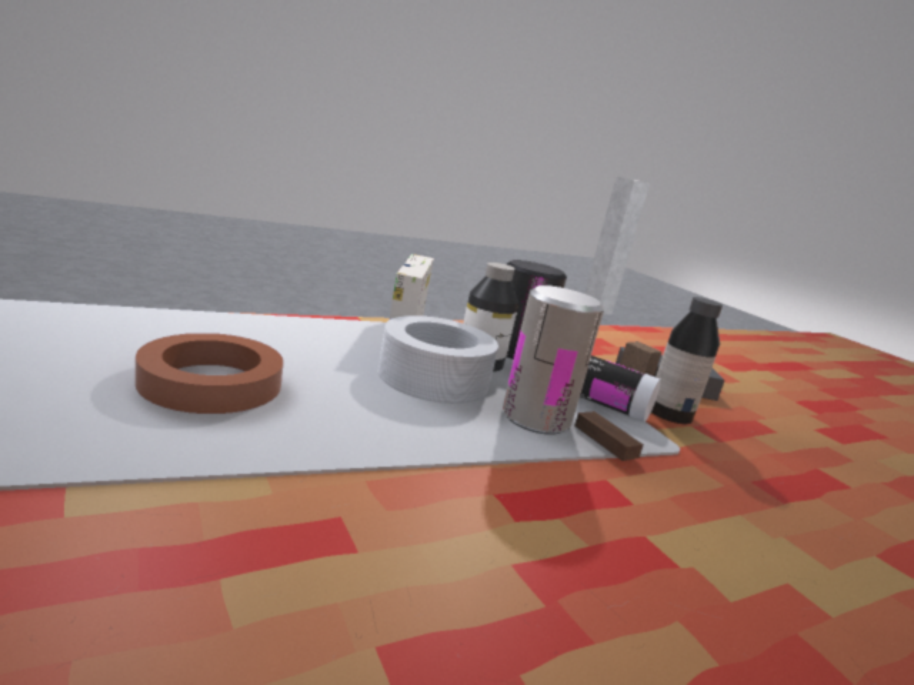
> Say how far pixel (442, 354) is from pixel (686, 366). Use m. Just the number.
0.259
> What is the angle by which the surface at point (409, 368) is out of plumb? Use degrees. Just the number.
0
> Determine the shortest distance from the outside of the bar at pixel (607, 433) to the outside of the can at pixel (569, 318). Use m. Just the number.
0.004
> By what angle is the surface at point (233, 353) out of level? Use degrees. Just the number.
90
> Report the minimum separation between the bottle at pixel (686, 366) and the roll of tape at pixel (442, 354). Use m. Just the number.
0.182
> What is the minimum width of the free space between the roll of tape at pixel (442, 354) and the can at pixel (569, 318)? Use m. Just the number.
0.024
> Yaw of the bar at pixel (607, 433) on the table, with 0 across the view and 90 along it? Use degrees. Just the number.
60
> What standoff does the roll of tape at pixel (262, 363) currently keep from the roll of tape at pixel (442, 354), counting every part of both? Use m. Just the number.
0.097
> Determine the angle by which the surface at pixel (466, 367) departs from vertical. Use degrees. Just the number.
0
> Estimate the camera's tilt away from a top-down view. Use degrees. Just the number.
72
